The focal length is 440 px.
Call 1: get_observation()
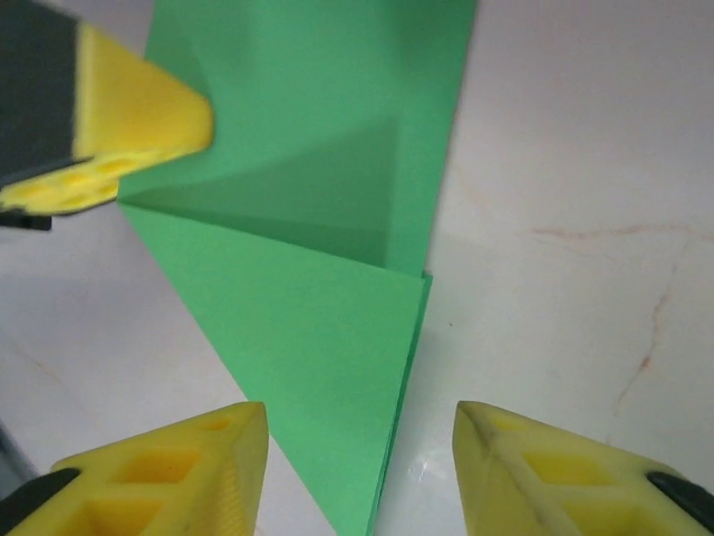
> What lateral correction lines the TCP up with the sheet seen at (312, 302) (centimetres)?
left by 1.5
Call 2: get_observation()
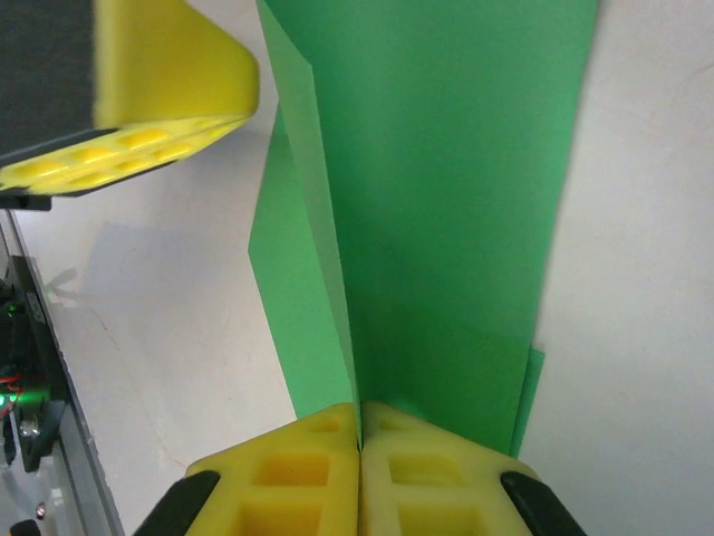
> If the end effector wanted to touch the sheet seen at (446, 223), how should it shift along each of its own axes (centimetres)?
right by 1.9, up by 3.7, forward by 2.4
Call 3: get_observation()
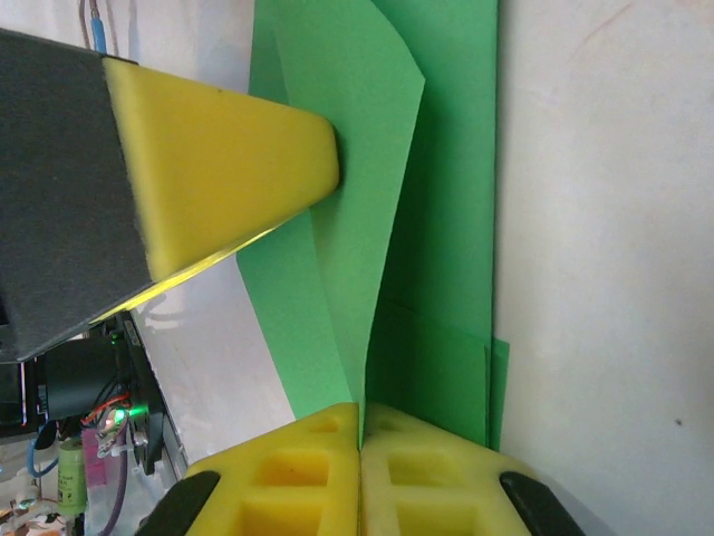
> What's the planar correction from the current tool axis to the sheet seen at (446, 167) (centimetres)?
right by 1.5, up by 5.3
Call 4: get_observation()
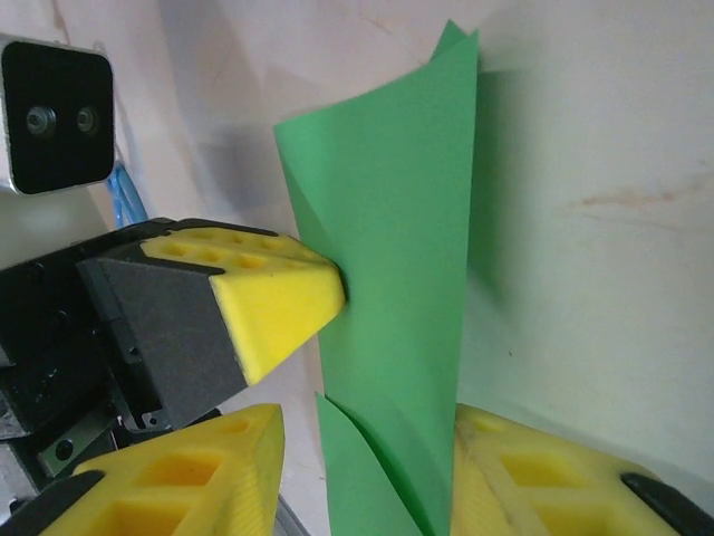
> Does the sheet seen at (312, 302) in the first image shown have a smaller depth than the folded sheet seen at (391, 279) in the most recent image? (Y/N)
N
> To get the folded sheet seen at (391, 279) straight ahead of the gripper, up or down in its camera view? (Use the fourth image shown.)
up
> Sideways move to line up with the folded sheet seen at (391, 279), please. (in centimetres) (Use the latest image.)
right by 0.8
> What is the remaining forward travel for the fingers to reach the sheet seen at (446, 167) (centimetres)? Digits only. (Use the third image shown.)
1.1
